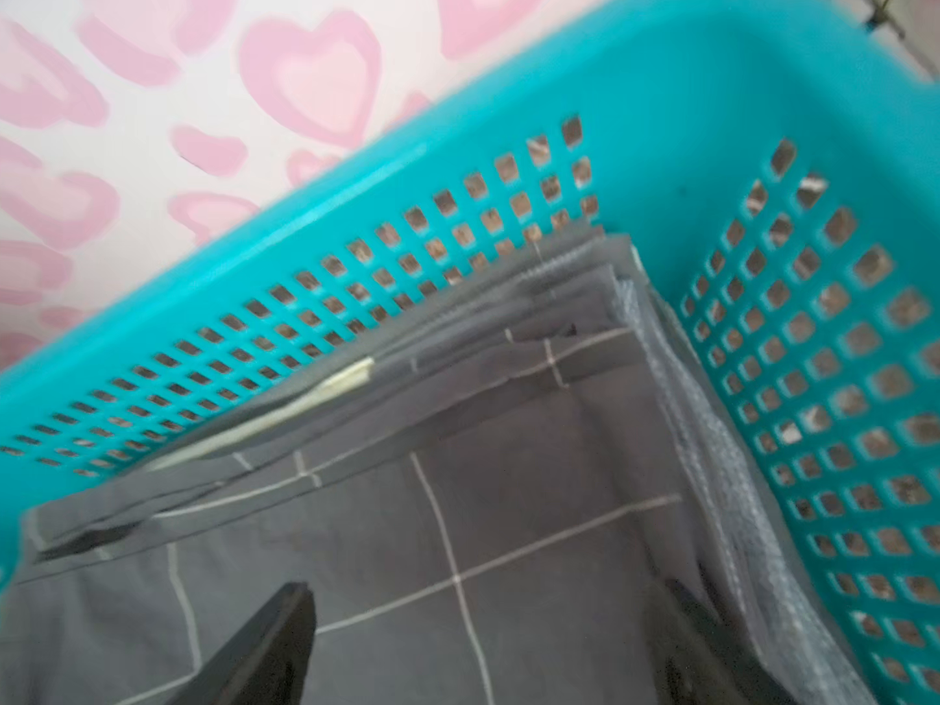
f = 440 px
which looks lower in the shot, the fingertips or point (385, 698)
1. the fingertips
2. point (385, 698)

2.

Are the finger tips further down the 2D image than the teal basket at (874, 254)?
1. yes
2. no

1.

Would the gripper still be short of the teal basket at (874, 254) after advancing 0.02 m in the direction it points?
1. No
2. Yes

2.

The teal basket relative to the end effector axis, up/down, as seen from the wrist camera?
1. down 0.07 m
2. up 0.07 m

2.

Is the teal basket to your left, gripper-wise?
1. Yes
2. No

2.

